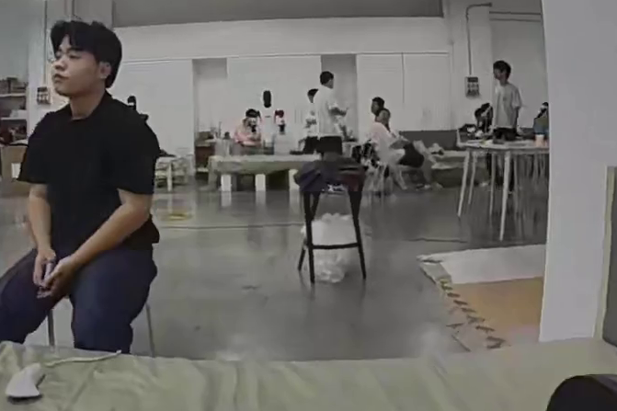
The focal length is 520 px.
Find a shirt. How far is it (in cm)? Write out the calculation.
Pixel: (101, 154)
Edge pixels: (48, 189), (155, 137)
Span in the image = √((155 − 48)² + (189 − 137)²) = 119 px
Real span ≈ 37.5 cm
Distance = focal length × real span / span in the image = 520 × 37.5 / 119 = 163.9 cm
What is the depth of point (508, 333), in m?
2.061
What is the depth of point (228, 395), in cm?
87.4
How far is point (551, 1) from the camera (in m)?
1.362
